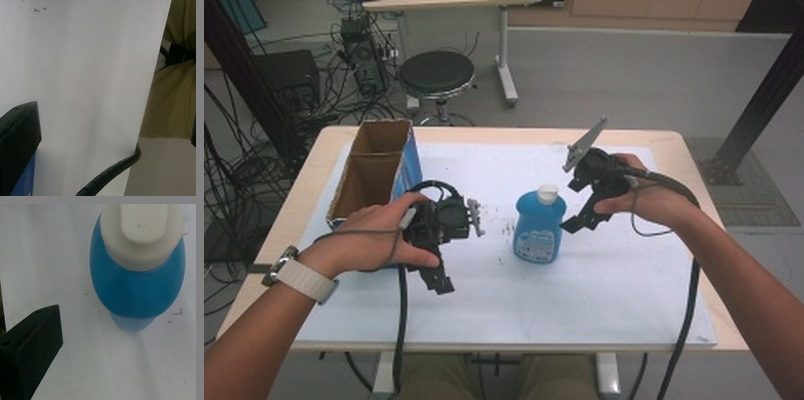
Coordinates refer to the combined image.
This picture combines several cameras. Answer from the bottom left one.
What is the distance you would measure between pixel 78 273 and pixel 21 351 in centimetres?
21.3

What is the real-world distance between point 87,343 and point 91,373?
0.131ft

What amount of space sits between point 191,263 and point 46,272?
0.712 ft

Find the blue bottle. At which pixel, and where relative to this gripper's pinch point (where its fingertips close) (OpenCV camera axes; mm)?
[137,281], offset (-7, -16, -30)

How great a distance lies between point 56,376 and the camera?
0.809ft

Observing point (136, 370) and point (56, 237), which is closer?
point (136, 370)

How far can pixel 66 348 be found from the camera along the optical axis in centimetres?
25.2

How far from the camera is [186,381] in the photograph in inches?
8.56

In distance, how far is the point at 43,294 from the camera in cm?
27.3

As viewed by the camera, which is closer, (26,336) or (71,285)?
(26,336)

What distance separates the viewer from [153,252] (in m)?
0.06

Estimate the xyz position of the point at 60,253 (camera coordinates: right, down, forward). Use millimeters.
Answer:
(-55, -74, 282)

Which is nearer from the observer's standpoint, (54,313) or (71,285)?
(54,313)

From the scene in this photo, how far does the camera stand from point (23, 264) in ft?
0.94

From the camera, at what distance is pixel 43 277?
0.912 feet

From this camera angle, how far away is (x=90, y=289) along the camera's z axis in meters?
0.26

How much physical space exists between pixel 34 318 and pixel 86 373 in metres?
0.18

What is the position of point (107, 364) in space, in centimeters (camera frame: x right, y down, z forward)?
(1.3, 8.4, 23.9)
